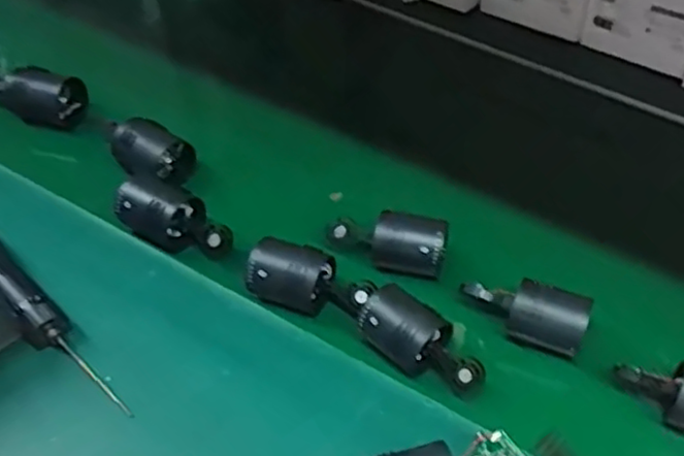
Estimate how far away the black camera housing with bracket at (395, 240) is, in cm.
67.1
